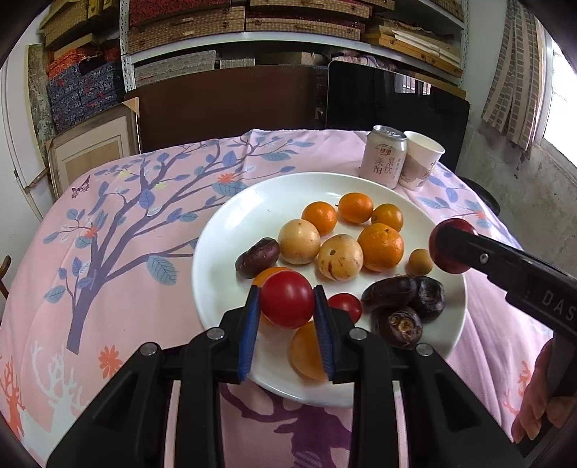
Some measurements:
Depth to the paper cup located at (421, 160), please.
Roughly 11.2 inches

What depth would a depth sensor at the camera report for the pink drink can located at (383, 156)?
Roughly 11.2 inches

depth of the white plate located at (231, 230)
Roughly 8.5 inches

Could you figure out which of the red cherry tomato located at (287, 297) and the pink floral tablecloth located at (126, 234) is farther away?
The pink floral tablecloth

what depth is the spot at (207, 86) at
Roughly 30.2 inches

How far does the spot at (100, 235) lie from the point of view of this shot?
Roughly 8.9 inches

